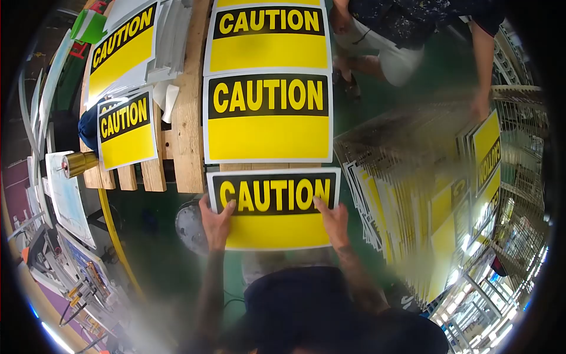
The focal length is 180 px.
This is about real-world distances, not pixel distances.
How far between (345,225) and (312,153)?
214 millimetres

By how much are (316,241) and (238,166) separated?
326mm

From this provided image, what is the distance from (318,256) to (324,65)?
0.592m

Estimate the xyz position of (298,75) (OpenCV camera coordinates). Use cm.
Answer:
(5.4, -26.8, 41.7)

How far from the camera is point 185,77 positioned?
43.8 cm

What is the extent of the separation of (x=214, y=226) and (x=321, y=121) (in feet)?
1.305

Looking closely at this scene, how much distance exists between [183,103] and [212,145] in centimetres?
17.6

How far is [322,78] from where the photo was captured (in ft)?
1.380

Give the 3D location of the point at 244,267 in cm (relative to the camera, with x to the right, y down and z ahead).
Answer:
(-12.1, 32.9, 60.3)

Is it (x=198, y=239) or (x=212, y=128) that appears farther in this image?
(x=198, y=239)

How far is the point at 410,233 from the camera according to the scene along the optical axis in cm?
53.8

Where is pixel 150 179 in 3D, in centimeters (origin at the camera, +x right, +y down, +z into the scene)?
(-44.8, 0.4, 52.3)

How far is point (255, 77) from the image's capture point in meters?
0.420

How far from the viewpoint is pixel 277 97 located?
43.6 cm

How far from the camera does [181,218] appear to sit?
2.383 ft

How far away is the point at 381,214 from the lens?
2.534 feet

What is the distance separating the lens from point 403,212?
54.2cm

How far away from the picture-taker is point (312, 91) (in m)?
0.431

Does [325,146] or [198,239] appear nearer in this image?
[325,146]

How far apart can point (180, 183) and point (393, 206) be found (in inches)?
31.15
